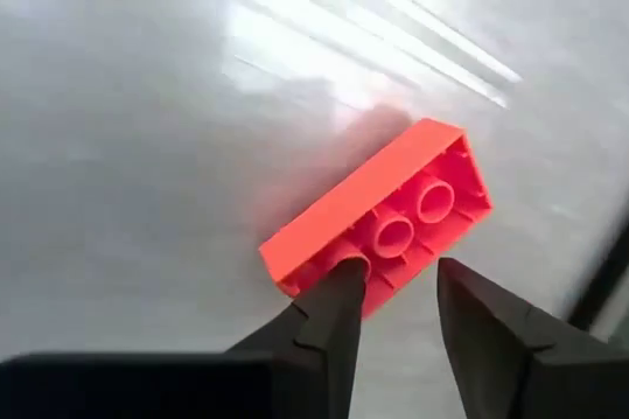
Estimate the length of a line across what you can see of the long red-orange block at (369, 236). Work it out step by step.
Actual span ≈ 6.3 cm
Endpoints: (295, 295), (471, 156)
Span in the image = √((471 − 295)² + (295 − 156)²) = 224 px
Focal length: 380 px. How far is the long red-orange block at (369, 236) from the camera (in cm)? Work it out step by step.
Depth = focal length × actual span / span in the image = 380 × 6.3 / 224 = 10.7 cm
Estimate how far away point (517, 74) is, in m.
0.134
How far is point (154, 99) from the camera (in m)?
0.089
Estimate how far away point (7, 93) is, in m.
0.078
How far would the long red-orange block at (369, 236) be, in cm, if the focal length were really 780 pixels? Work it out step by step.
Depth = focal length × actual span / span in the image = 780 × 6.3 / 224 = 21.9 cm
